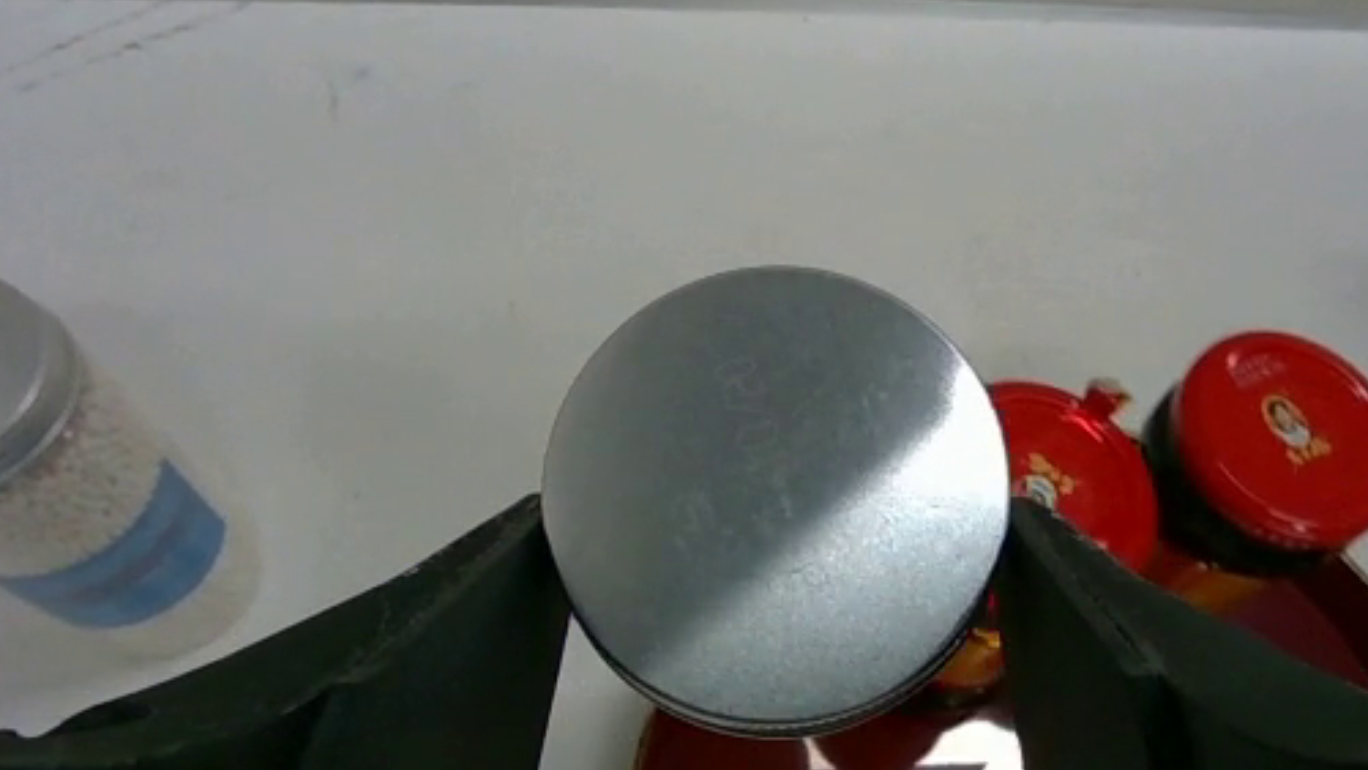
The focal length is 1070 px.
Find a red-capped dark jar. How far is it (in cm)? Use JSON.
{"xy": [1276, 454], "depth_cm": 29.1}
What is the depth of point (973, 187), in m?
0.50
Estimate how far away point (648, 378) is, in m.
0.13
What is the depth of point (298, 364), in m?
0.42
